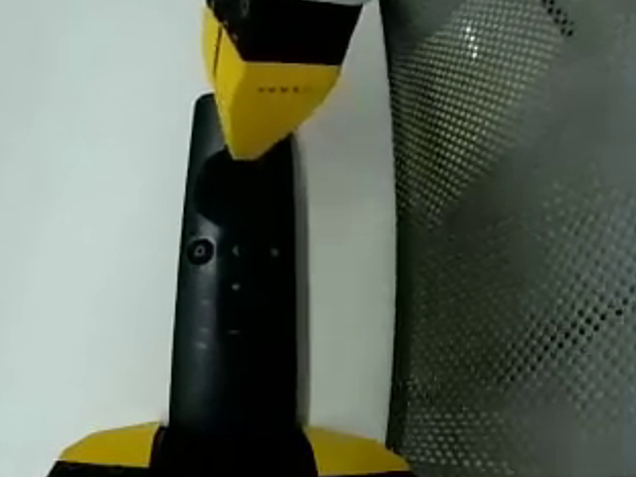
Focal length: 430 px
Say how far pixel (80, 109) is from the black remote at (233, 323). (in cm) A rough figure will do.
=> 12 cm
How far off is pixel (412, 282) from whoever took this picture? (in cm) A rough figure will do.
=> 16 cm
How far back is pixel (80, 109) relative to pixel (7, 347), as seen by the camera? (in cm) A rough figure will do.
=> 4 cm
